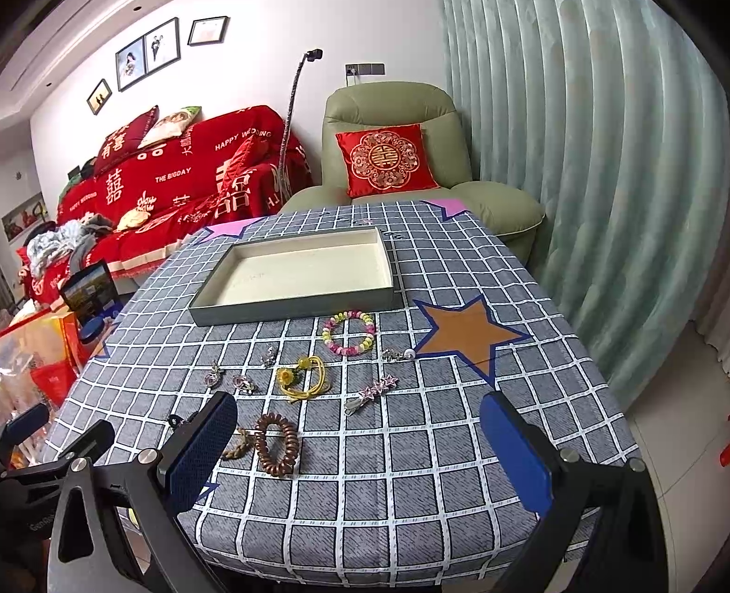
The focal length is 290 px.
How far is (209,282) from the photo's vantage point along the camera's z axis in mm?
426

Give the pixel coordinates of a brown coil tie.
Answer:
[276,444]

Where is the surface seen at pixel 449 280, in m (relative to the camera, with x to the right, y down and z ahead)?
(0.129, -0.025, 0.428)

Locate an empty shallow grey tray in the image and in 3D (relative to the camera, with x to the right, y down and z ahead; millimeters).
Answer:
(290, 310), at (-96, 17, 364)

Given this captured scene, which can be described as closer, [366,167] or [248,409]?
[248,409]

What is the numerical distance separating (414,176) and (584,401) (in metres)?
1.17

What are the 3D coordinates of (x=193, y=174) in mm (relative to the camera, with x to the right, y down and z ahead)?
(-1102, -813, 1515)

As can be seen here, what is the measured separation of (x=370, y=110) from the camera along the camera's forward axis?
1.29m

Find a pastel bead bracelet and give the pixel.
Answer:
(349, 339)

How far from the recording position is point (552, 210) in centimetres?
86.0

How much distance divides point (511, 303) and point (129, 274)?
1753mm

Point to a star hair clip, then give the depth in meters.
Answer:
[372,392], 0.269 meters

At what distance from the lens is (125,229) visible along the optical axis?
1.35 metres

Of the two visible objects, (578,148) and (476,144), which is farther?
(476,144)

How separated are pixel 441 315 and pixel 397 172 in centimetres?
101.3

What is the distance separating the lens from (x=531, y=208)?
2.922ft

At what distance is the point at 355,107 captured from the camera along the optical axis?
1.29m

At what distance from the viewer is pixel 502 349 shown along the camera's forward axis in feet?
1.00

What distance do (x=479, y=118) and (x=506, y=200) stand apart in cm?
68.0

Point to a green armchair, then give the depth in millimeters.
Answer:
(412, 180), 1197 millimeters

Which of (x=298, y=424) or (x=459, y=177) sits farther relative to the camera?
(x=459, y=177)

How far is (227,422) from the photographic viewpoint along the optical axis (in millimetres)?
91

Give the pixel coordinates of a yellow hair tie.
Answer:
(305, 378)
